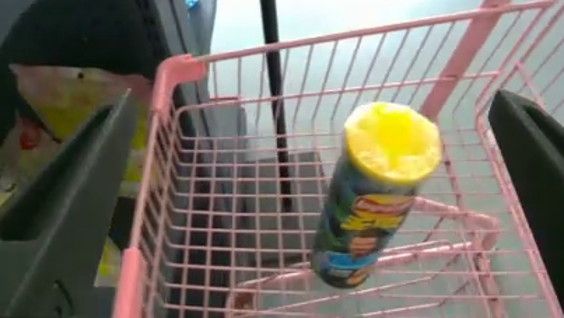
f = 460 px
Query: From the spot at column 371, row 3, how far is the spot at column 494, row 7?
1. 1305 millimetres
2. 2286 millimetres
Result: 1
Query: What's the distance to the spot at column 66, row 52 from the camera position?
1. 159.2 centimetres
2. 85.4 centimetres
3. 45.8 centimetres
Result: 3
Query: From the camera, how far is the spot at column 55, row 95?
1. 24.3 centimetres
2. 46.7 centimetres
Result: 2
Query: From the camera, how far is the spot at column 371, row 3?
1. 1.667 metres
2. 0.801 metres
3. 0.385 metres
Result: 1
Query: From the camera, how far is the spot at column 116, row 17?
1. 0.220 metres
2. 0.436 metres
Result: 2
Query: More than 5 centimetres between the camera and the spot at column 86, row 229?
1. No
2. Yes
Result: 2
